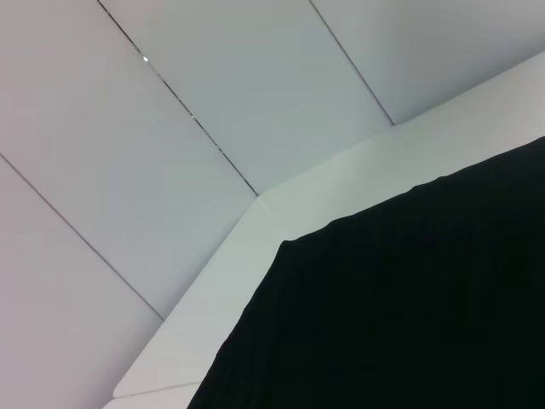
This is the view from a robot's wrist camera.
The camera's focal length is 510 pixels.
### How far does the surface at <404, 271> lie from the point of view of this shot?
54.8cm.

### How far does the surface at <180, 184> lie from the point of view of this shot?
107.8cm.

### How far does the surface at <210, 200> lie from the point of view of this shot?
112.1cm.

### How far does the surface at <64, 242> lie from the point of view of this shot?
89.1cm.

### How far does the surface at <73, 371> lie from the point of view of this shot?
83.1cm.

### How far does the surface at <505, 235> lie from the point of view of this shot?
48.6cm.

